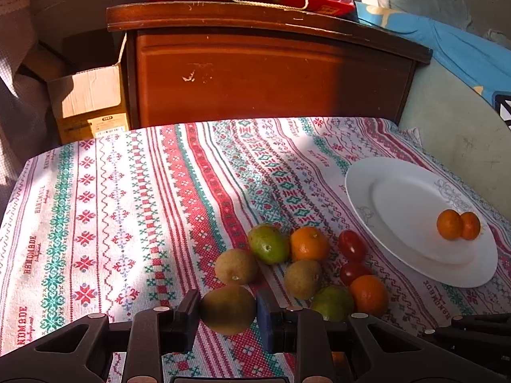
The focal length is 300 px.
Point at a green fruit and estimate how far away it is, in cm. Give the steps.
Position in the image: (266, 241)
Endpoints: (264, 224), (274, 264)
Apparent span = sqrt((274 - 264)^2 + (264 - 224)^2) = 41 px
Physical span ≈ 3.1 cm
Distance = focal length * physical span / apparent span = 300 * 3.1 / 41 = 22.7 cm
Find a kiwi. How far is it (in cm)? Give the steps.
Position in the image: (229, 310)
Endpoints: (220, 287), (236, 333)
Apparent span = sqrt((236 - 220)^2 + (333 - 287)^2) = 49 px
Physical span ≈ 2.4 cm
Distance = focal length * physical span / apparent span = 300 * 2.4 / 49 = 14.7 cm
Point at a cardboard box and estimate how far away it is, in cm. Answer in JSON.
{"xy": [88, 101], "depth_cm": 41.9}
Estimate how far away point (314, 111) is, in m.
0.415
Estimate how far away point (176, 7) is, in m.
0.258
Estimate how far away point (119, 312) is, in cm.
18.3
